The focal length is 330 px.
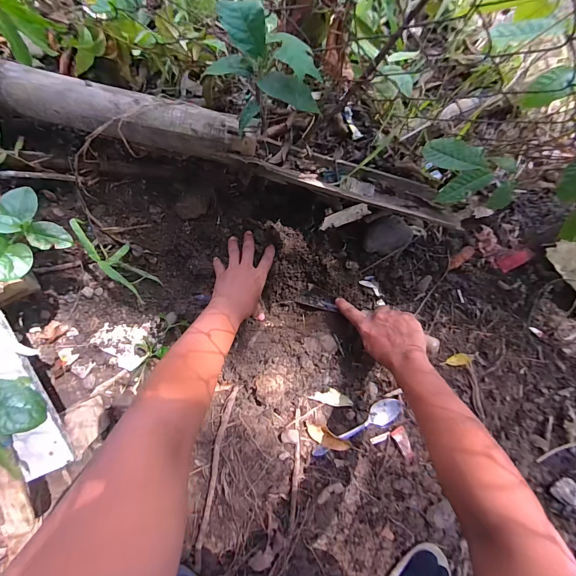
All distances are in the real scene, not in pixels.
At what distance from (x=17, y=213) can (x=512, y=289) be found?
80.1 cm

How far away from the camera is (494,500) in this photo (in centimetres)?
26.8

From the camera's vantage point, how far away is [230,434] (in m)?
0.508

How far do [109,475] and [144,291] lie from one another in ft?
1.227

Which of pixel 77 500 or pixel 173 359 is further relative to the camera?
pixel 173 359

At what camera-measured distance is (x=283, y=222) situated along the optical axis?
1.861 feet

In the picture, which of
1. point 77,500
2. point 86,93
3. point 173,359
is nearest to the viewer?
point 77,500

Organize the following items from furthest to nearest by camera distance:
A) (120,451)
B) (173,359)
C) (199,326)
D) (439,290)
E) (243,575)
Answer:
(439,290), (243,575), (199,326), (173,359), (120,451)

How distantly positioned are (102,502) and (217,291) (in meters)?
0.311

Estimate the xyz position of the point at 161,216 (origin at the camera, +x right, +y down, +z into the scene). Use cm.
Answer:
(-20.9, -11.8, 53.4)

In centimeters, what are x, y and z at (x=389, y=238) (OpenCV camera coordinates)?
(16.8, -8.3, 55.2)

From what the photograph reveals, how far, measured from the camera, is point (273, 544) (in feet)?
1.579

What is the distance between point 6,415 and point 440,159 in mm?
663

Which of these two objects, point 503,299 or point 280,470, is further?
point 503,299

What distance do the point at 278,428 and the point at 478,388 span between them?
350mm

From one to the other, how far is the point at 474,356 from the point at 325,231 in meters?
0.345

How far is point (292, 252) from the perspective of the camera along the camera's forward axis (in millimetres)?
560

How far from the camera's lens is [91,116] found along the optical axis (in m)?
0.418

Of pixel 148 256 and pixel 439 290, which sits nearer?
pixel 148 256

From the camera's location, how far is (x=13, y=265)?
36.3 cm

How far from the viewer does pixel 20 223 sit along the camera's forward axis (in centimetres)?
36.9

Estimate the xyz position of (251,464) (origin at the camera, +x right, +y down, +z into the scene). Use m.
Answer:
(-0.056, 0.273, 0.506)

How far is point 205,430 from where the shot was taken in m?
0.512
